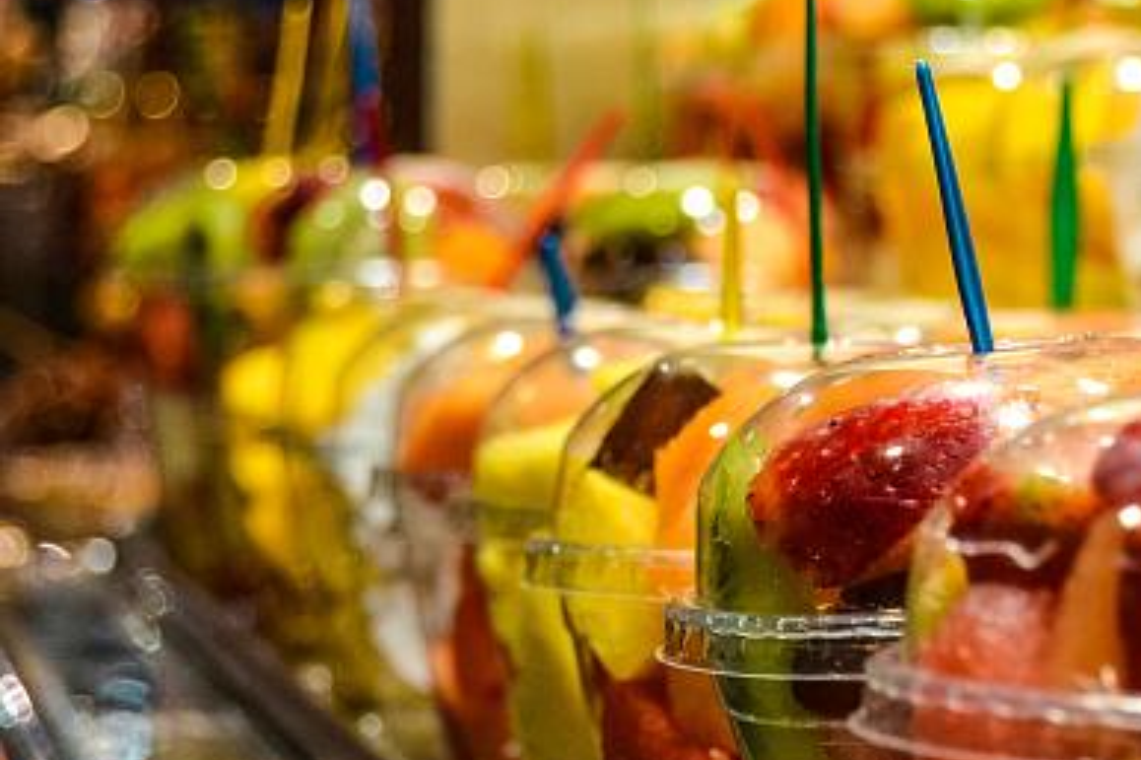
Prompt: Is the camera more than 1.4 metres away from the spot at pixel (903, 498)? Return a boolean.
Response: false

